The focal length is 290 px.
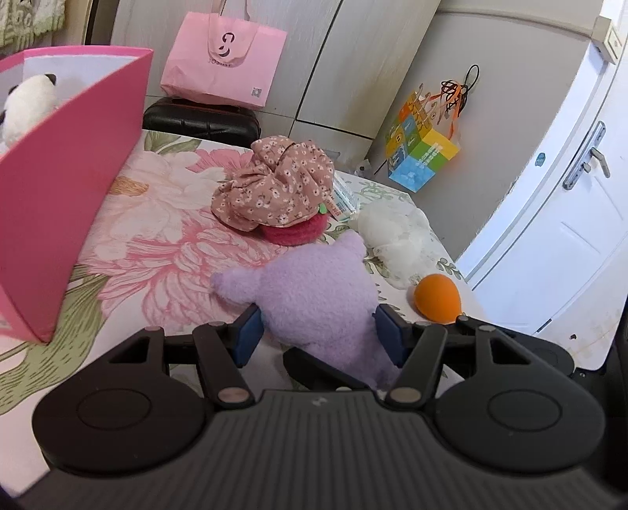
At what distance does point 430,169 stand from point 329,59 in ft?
1.67

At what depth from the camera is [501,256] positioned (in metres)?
0.70

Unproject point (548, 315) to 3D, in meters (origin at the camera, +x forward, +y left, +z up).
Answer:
(1.028, -1.089, -0.345)

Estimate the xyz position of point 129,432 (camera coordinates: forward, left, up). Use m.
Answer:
(0.041, 0.038, -0.039)

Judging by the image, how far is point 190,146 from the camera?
317 mm

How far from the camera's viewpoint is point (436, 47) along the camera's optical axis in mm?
828

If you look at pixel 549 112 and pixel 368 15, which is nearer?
pixel 549 112

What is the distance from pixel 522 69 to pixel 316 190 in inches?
27.91

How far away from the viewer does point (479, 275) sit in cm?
74.0

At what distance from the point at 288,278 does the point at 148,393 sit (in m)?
0.10

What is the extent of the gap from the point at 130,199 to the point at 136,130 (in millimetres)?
107

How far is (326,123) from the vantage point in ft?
3.39

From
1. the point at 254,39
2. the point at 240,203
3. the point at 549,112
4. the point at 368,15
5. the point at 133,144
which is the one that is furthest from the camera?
the point at 368,15

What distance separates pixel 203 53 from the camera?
2.118 ft

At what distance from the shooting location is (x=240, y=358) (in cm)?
10.6

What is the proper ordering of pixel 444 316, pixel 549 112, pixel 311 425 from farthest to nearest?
pixel 549 112, pixel 444 316, pixel 311 425

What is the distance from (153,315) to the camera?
159 millimetres

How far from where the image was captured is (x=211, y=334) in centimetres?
9.5

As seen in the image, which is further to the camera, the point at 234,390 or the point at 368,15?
the point at 368,15

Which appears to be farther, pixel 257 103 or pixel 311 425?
pixel 257 103

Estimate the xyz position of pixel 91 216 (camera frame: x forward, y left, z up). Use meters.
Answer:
(0.179, 0.177, 0.020)

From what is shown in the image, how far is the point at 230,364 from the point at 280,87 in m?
0.99

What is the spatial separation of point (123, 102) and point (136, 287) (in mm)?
163
